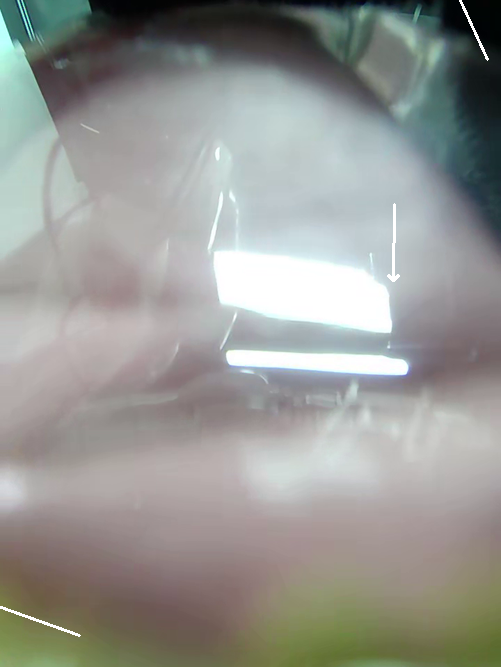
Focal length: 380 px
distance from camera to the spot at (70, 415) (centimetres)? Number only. 11.4
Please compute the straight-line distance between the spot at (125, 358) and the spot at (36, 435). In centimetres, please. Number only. 3.3
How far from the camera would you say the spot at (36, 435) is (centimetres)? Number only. 11.2
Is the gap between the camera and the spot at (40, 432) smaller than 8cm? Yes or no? no
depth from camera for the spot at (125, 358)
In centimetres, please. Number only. 11.8
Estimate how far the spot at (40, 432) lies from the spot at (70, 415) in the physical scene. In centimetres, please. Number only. 0.9
